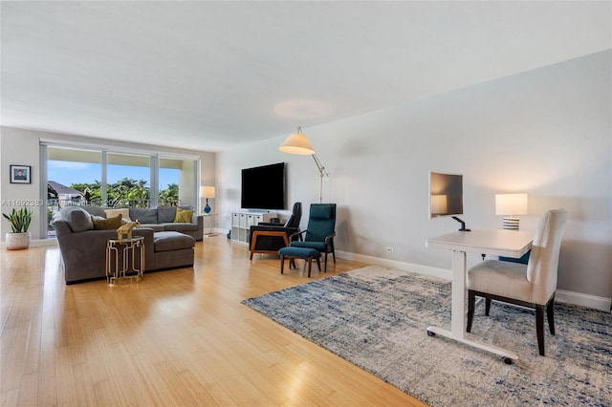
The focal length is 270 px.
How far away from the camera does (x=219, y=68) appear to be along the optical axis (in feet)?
9.75

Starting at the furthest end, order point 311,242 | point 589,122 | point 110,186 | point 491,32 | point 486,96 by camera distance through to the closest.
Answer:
point 110,186, point 311,242, point 486,96, point 589,122, point 491,32

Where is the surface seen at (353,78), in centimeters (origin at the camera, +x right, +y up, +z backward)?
(56, 147, -322)

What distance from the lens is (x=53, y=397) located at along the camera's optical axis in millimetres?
1470

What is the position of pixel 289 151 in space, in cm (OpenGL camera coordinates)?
(-24, 75, -393)

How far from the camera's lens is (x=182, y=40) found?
2.45 metres

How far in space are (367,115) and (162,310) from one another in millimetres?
3970

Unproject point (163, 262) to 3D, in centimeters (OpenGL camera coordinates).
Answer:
(-212, -87, -405)

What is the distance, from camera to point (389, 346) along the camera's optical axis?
2.03 metres

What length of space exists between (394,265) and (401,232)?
1.70ft

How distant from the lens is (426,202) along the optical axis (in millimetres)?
3852

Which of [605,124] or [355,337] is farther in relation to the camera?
[605,124]

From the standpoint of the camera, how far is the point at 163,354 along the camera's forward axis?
1889mm

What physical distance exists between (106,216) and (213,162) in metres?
3.36

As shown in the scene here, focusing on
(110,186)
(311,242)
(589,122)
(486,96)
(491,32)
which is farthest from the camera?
(110,186)

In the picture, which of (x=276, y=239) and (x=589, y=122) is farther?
(x=276, y=239)

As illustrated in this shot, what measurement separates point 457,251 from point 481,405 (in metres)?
0.93

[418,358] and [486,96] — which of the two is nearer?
[418,358]

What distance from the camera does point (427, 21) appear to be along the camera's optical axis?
2182 millimetres

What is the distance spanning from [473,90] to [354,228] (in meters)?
2.63

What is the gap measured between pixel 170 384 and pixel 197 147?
23.3 ft

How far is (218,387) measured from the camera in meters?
1.57

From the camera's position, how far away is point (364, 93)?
3660mm
